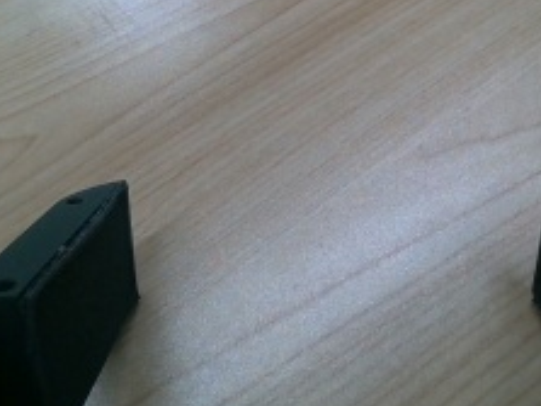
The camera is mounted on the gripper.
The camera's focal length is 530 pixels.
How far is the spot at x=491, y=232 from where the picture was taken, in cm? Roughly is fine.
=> 11 cm
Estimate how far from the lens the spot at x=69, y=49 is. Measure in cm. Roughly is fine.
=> 13 cm
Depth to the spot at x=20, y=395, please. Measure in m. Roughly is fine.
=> 0.06 m
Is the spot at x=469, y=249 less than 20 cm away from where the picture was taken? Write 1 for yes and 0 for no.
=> 1
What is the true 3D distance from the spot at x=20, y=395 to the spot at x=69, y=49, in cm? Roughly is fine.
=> 9 cm
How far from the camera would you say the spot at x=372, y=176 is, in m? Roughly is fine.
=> 0.11 m
